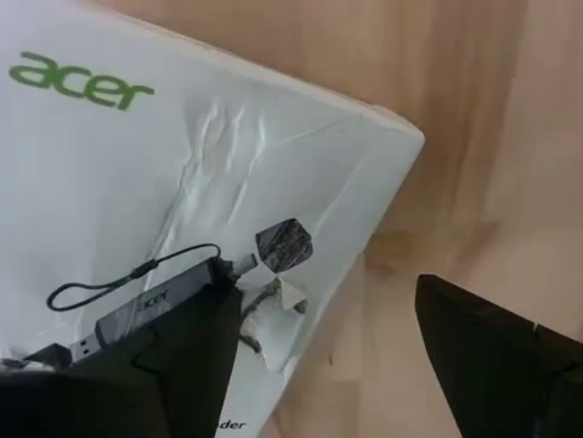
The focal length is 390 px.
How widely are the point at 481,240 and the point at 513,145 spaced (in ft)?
0.10

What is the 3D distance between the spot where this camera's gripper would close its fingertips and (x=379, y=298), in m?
0.03

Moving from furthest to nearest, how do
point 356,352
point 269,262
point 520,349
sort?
point 356,352 > point 269,262 > point 520,349

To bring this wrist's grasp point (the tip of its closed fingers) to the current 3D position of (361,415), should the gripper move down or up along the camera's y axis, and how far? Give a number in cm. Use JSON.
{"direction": "down", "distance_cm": 6.4}

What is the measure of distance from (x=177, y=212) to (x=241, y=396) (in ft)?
0.21

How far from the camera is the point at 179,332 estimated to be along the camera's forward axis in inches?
2.77

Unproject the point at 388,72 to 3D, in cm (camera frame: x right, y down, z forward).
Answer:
(2.4, -3.7, 9.8)

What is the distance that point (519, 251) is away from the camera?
130mm

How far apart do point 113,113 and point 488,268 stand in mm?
122

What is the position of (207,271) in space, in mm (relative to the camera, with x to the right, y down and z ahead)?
(-20, 12, 91)

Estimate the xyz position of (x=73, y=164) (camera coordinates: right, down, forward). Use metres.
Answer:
(-0.043, -0.011, 0.077)

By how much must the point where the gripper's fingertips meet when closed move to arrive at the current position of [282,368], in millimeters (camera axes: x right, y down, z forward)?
(-13, 23, 5)

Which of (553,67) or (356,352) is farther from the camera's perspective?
(356,352)

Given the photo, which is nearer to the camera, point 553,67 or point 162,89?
point 162,89

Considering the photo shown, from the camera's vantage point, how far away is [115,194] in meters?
0.08

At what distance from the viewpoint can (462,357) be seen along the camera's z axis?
0.08m

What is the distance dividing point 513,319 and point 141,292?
8.0cm

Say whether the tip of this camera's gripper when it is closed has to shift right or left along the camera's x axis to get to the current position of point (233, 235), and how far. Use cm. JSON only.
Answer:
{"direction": "left", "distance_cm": 2.4}

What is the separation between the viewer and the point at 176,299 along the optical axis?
3.61 inches

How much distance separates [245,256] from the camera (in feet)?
0.30

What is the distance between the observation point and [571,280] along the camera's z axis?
139 mm

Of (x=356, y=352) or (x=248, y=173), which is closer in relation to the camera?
(x=248, y=173)

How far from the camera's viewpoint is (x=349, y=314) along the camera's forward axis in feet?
0.45

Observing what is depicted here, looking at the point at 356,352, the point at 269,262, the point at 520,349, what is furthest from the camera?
the point at 356,352

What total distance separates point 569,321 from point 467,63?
113 millimetres

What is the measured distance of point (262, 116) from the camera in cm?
7.9

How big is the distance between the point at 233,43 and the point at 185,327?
0.211 ft
